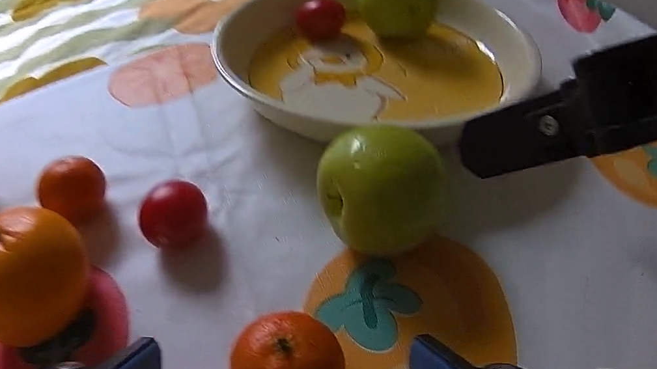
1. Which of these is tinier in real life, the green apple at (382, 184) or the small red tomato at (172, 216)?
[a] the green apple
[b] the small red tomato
[b]
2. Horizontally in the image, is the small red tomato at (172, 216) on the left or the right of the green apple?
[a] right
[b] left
[b]
